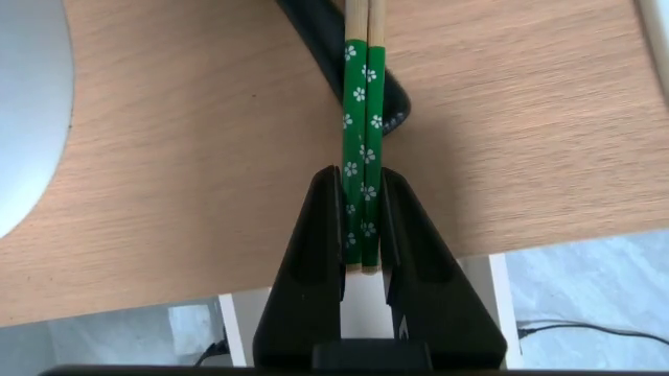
1. Which is further into the scene, the surface at x=599, y=189 or the surface at x=568, y=329?
the surface at x=568, y=329
2. Under 81 mm from the camera, the surface at x=160, y=47?
nope
3. Need the farther of the surface at x=245, y=173 and the surface at x=605, y=295 from the camera.
the surface at x=605, y=295
